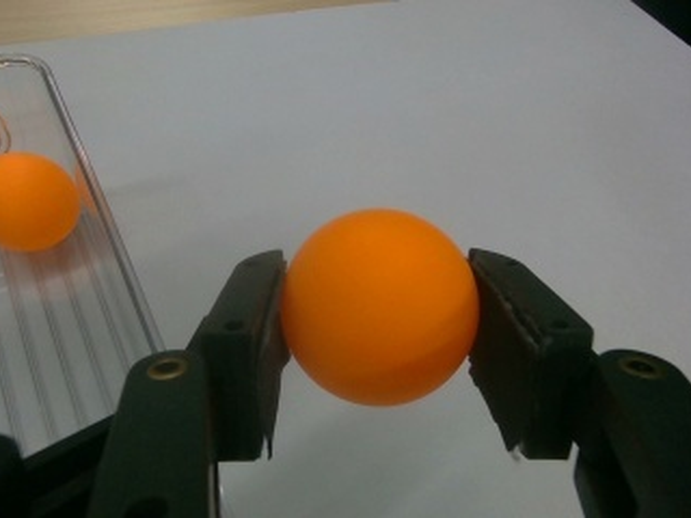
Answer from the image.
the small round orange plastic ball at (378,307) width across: 4 centimeters
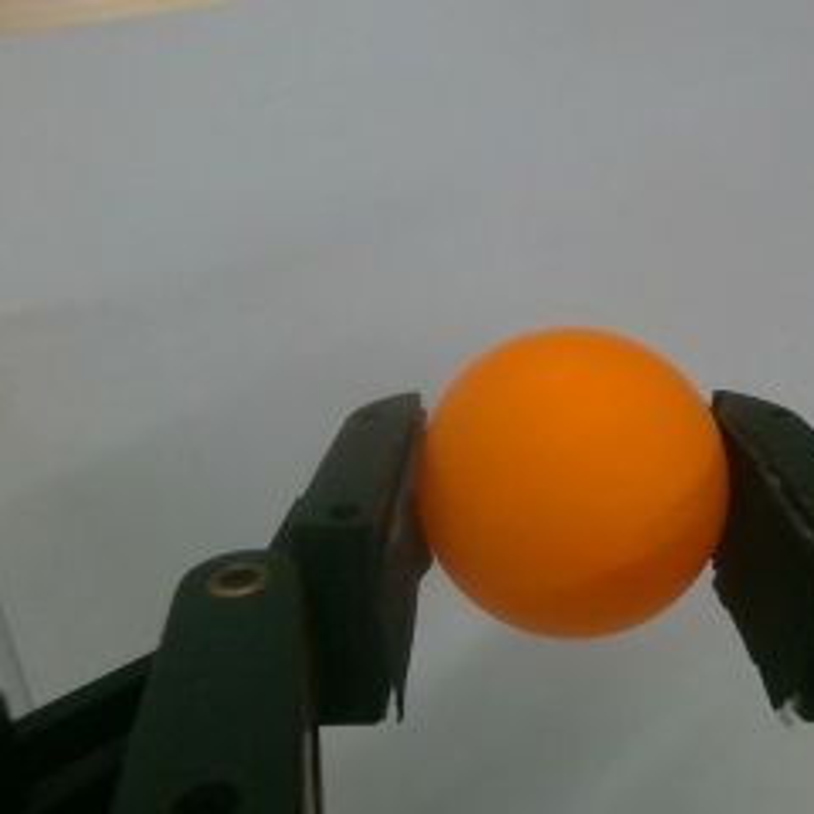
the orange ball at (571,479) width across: 4 centimeters
